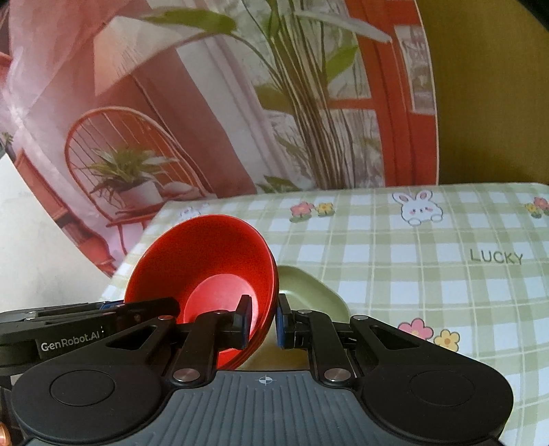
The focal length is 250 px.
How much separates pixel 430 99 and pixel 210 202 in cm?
50.6

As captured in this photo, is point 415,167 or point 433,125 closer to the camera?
point 433,125

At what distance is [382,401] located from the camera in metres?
0.044

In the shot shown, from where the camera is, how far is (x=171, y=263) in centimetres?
19.1

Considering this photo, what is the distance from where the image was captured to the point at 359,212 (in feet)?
1.306

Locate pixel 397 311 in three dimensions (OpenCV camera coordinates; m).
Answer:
(0.155, 0.083, 0.260)

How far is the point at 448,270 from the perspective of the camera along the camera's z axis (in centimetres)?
26.4

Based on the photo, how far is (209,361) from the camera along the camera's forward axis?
0.204 feet

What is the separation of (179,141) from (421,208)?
0.485m

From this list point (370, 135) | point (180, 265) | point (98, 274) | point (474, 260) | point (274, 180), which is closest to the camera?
point (180, 265)

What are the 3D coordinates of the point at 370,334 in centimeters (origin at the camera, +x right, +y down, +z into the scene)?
(3.4, 3.0, 7.4)

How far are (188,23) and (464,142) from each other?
0.511m

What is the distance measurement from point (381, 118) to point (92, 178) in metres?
0.743

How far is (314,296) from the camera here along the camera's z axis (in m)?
0.291

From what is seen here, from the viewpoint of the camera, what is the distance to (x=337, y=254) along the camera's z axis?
35.2cm

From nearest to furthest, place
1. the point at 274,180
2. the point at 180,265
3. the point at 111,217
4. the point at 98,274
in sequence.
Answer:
the point at 180,265, the point at 274,180, the point at 111,217, the point at 98,274

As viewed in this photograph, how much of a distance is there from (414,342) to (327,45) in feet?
1.312

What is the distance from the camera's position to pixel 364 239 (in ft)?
1.160

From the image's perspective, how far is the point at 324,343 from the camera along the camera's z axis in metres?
0.072

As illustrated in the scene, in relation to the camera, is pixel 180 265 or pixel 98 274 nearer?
pixel 180 265

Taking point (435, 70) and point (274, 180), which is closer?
point (435, 70)

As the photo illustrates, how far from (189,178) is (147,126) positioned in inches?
6.64

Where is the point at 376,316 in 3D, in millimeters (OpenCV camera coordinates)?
(130, 88, 266)
